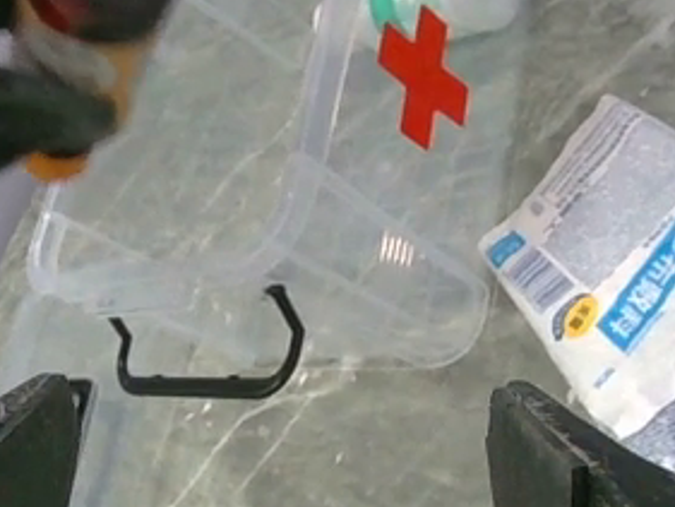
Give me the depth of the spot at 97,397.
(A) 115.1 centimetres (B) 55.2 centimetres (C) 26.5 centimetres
(B) 55.2 centimetres
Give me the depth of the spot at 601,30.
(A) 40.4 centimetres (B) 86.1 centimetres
(A) 40.4 centimetres
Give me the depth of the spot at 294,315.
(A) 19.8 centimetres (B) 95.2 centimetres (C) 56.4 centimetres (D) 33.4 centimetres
(D) 33.4 centimetres
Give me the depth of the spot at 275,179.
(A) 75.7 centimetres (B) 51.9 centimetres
(B) 51.9 centimetres
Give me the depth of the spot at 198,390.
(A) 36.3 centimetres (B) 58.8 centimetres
(A) 36.3 centimetres
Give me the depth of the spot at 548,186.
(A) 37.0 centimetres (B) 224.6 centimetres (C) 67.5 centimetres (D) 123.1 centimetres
(A) 37.0 centimetres
